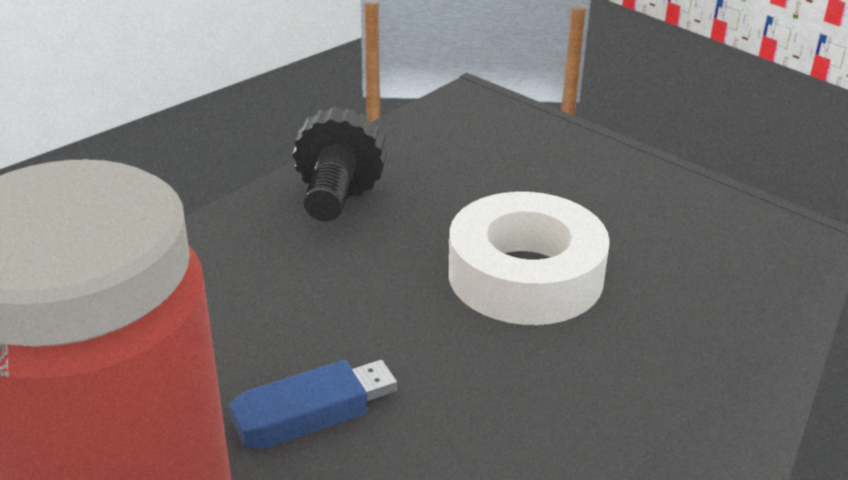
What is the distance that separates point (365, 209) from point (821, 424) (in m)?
1.998

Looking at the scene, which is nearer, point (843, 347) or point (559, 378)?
point (559, 378)

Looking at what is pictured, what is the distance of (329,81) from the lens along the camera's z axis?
3463 mm

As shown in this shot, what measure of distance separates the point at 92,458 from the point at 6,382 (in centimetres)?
2.7

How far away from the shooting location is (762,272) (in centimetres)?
40.7

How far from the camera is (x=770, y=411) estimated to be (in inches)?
16.76

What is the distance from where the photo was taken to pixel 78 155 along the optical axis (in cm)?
305.6

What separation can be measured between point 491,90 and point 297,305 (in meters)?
0.192

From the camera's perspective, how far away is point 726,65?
3.598m

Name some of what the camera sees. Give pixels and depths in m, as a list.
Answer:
- USB stick (308,402): 0.331 m

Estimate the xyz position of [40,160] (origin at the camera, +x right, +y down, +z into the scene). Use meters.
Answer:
(-1.110, -0.230, 3.031)

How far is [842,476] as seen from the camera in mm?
2081

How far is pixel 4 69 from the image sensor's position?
2869mm

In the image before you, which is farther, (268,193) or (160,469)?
(268,193)

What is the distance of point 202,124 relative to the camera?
321.6 centimetres

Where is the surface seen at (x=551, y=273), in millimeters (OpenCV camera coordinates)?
(45, 12, 374)

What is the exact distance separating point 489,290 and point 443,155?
11.6 cm

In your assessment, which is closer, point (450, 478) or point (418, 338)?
point (450, 478)
